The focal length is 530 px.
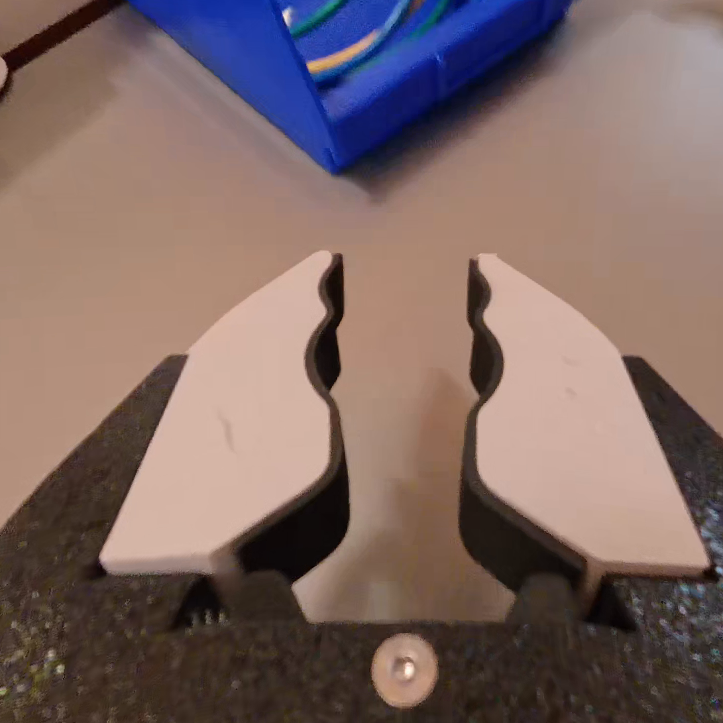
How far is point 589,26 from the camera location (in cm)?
28.6

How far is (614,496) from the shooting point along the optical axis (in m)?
0.069

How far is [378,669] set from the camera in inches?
2.09

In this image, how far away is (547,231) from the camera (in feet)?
0.775

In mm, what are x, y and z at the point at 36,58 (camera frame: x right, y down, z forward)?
(-196, -187, 327)

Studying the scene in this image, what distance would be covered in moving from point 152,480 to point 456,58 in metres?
0.228

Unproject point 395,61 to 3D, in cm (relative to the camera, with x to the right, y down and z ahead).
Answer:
(1.6, -13.1, 21.9)

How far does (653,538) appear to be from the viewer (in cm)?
6.4

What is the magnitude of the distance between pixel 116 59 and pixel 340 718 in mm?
371

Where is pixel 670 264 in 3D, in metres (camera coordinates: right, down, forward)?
(0.138, -0.044, 0.222)

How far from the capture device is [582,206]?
0.240 m

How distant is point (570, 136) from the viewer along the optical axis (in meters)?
0.256

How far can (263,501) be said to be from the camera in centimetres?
7.2

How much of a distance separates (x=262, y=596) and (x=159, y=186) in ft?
0.845

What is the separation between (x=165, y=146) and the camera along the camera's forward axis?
0.285m
